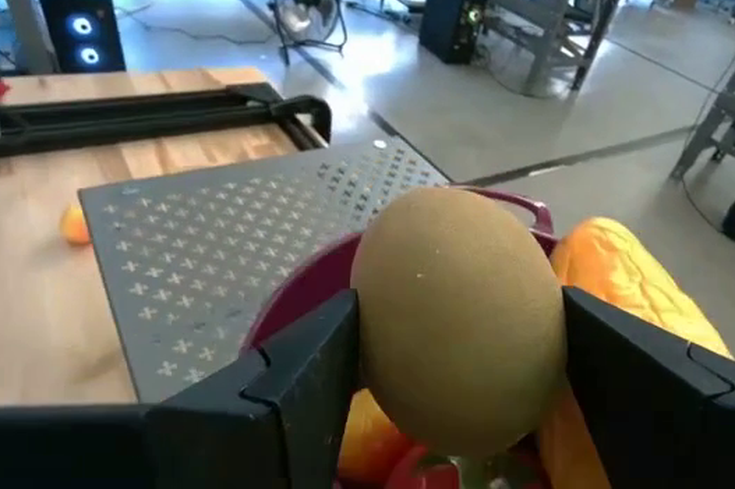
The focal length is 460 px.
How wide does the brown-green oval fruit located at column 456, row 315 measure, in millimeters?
42 mm

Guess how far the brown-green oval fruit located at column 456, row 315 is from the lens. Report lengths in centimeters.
8.5 cm

